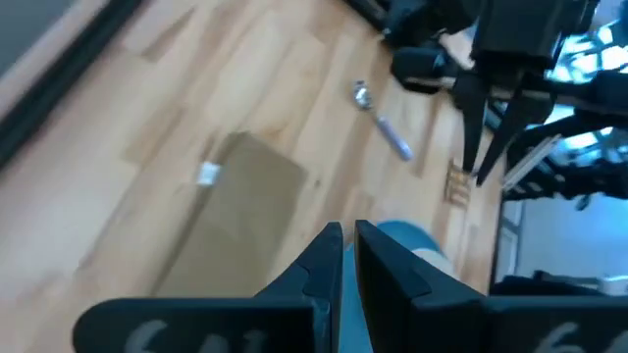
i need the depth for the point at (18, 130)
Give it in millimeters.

~289mm

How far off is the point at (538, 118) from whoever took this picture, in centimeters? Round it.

~24cm

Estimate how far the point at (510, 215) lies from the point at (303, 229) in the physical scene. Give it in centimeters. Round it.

~217cm

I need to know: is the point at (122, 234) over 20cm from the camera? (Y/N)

Y

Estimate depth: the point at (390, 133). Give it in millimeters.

~543mm

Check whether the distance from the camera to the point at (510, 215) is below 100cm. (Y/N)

N

